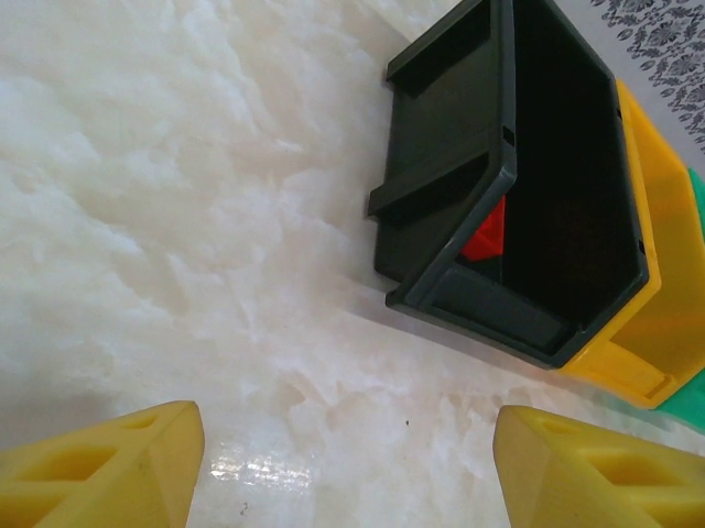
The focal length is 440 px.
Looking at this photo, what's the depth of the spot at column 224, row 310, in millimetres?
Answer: Roughly 158 millimetres.
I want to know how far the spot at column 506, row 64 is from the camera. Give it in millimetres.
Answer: Roughly 172 millimetres.
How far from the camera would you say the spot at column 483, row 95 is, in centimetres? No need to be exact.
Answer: Roughly 18 centimetres.
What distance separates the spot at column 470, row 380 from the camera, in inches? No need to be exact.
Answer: Roughly 9 inches.
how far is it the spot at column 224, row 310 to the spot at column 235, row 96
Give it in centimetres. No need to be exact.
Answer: Roughly 9 centimetres.
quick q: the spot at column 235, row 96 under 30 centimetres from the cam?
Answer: Yep.
